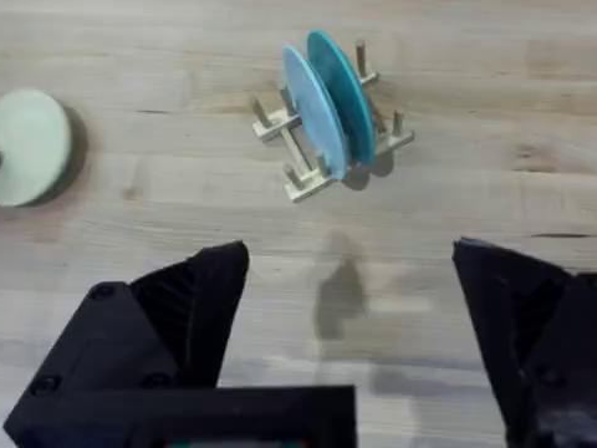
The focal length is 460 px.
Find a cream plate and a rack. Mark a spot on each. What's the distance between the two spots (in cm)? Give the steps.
Cream plate: at (25, 143), depth ≈ 45.0 cm
Rack: at (300, 151), depth ≈ 42.9 cm
Gap in the image plane ≈ 27.5 cm
Depth gap = 45.0 − 42.9 = 2.1 cm
Distance = √(gap in the image plane² + depth gap²) = √(27.5² + 2.1²) = 27.6 cm
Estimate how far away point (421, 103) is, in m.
0.435
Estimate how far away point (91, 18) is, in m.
0.473
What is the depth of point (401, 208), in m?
0.419
